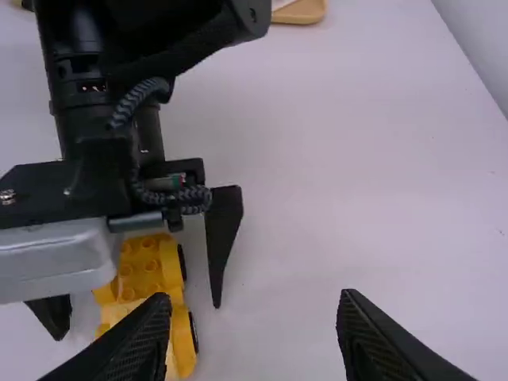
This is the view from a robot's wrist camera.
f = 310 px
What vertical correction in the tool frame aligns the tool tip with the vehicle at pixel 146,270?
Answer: Down by 6.2 cm.
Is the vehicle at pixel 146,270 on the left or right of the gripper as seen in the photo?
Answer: Left.
